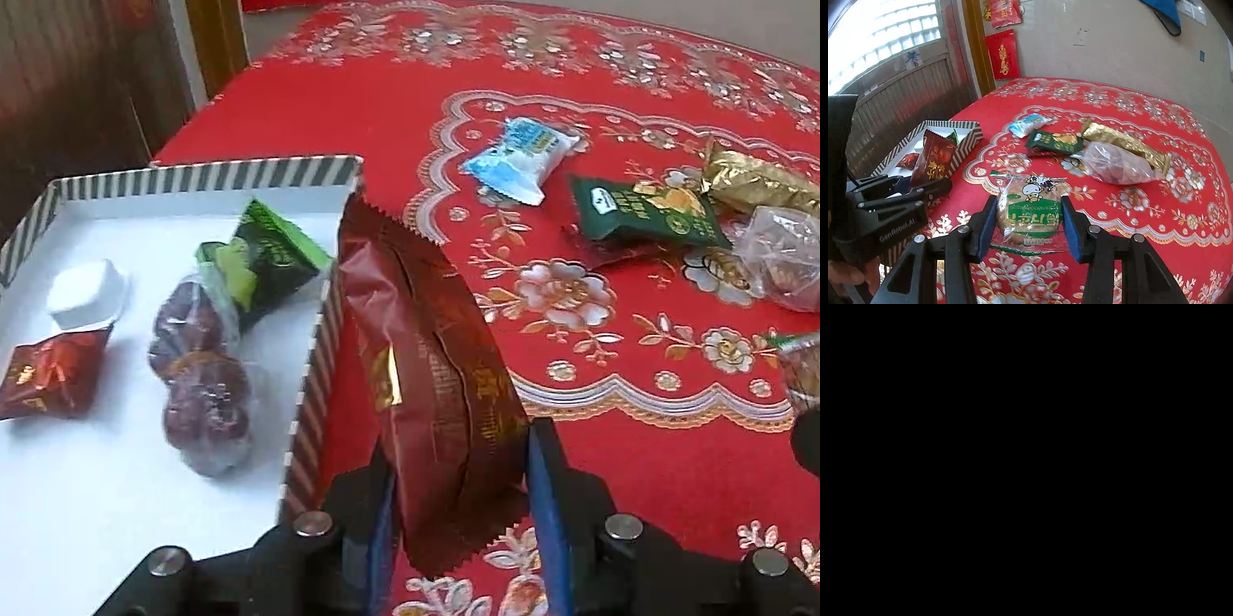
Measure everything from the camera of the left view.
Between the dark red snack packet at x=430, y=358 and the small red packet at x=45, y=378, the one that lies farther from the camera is the small red packet.
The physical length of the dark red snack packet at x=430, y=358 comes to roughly 8 centimetres.
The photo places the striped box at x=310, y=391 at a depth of 16 centimetres.
